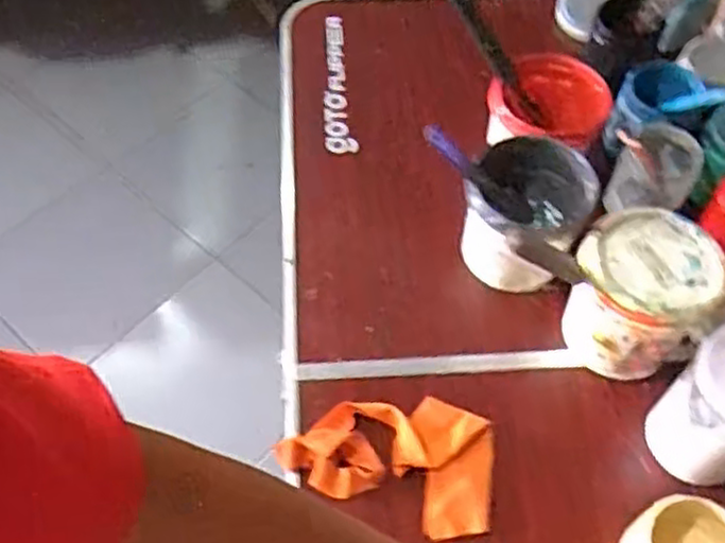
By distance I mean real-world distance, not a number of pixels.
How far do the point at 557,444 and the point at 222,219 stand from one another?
119.1 centimetres

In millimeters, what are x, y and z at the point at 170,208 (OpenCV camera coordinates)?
(-464, -153, 1843)

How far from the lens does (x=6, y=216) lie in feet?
6.09

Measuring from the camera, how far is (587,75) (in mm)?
868

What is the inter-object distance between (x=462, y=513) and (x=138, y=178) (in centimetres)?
139.6

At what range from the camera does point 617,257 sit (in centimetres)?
70.9

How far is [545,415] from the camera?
77.4 cm

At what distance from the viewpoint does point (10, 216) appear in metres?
1.87

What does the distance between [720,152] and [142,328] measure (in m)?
1.19

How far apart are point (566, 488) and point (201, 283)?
1021 mm

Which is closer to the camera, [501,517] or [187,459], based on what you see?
[187,459]

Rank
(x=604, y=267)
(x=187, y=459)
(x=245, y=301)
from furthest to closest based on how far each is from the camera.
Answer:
1. (x=245, y=301)
2. (x=604, y=267)
3. (x=187, y=459)

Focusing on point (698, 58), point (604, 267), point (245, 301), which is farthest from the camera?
point (245, 301)

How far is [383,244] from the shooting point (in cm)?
88.4

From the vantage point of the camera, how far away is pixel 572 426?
0.77m

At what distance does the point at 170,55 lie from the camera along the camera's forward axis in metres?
1.91

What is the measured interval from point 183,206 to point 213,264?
0.30 m

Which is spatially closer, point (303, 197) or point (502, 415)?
point (502, 415)

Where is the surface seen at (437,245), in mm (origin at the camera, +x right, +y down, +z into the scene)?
(88, -30, 888)

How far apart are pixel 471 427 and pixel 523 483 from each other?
8.6 cm

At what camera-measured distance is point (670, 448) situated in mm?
697

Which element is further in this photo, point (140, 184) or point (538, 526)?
point (140, 184)

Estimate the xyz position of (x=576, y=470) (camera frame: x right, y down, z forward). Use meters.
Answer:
(0.213, 0.198, 0.756)
